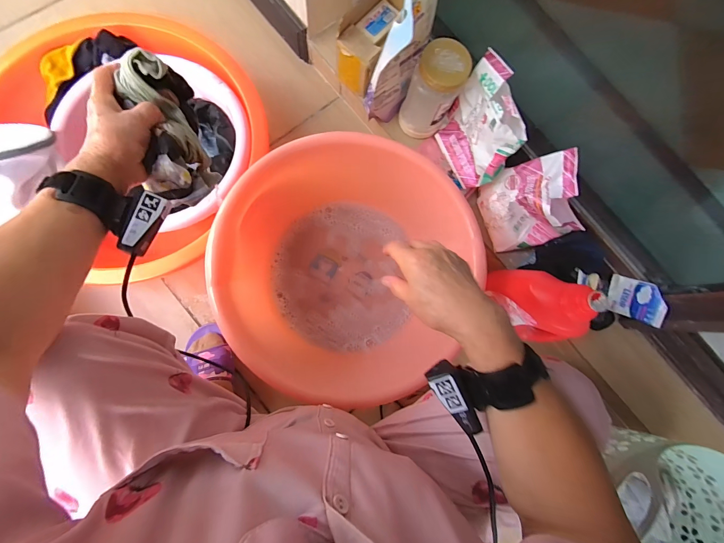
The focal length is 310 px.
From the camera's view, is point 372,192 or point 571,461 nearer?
point 571,461

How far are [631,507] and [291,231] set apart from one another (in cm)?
86.4

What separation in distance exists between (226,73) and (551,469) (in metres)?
0.776

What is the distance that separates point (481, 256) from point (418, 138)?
32.6cm

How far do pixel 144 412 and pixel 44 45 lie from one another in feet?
2.403

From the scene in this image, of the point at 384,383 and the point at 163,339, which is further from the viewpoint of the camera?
the point at 384,383

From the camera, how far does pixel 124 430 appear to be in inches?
12.47

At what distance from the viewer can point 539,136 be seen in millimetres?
651

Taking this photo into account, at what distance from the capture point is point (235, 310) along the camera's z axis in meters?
0.549

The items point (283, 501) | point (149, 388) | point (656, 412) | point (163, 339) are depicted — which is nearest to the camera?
point (283, 501)

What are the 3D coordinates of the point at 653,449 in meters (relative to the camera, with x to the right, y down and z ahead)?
(0.418, 0.255, 0.449)

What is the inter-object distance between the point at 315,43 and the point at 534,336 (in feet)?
2.752

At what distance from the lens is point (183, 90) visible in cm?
39.7

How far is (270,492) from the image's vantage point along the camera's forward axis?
216mm

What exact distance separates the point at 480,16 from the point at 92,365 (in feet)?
3.374

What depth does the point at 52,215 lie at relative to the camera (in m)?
0.281

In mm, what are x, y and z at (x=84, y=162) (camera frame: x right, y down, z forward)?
(-275, -108, 309)

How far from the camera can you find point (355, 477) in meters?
0.249

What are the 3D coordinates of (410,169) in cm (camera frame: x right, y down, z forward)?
(9.4, -20.0, 61.0)

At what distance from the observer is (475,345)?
28.1cm

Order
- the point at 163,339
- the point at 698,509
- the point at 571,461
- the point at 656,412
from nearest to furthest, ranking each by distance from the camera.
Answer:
the point at 571,461
the point at 163,339
the point at 698,509
the point at 656,412

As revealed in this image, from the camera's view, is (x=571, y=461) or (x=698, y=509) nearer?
(x=571, y=461)

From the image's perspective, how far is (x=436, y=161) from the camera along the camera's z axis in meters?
0.714
